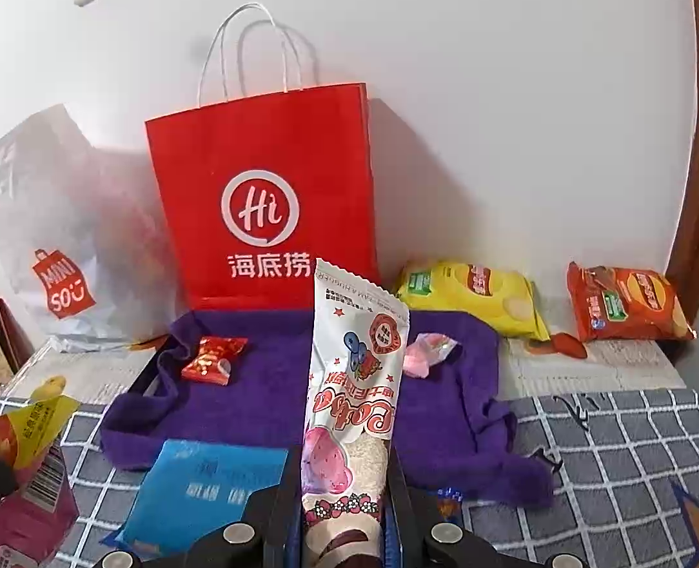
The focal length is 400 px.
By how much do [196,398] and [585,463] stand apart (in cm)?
36.4

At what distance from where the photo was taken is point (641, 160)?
41.3 cm

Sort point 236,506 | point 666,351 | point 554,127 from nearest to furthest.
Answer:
point 236,506, point 554,127, point 666,351

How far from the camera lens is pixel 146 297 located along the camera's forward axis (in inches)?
17.59

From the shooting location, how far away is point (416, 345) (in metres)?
0.38

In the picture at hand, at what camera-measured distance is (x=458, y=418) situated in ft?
1.01

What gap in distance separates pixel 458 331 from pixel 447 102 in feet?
0.87

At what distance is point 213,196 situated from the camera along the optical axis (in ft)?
1.30

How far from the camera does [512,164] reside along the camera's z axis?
1.477 ft

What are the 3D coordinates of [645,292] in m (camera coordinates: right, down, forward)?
(0.394, -0.009, 0.427)

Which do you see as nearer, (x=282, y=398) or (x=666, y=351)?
(x=282, y=398)

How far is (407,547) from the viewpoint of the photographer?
0.07 metres

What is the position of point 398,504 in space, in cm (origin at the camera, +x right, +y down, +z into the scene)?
(1.2, 5.1, 8.3)

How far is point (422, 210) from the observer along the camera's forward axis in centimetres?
49.3

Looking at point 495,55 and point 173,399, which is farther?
point 495,55

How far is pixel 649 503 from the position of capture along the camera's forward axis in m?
0.21

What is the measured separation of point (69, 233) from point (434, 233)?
44.4cm

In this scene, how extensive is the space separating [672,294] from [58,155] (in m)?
0.79

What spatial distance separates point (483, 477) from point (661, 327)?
0.37m

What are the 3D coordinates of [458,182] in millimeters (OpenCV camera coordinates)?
(133, -128, 471)

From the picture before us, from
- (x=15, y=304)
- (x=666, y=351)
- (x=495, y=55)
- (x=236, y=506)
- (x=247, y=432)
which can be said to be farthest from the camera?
(x=15, y=304)

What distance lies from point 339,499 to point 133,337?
0.46 meters

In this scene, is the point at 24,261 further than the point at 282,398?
Yes
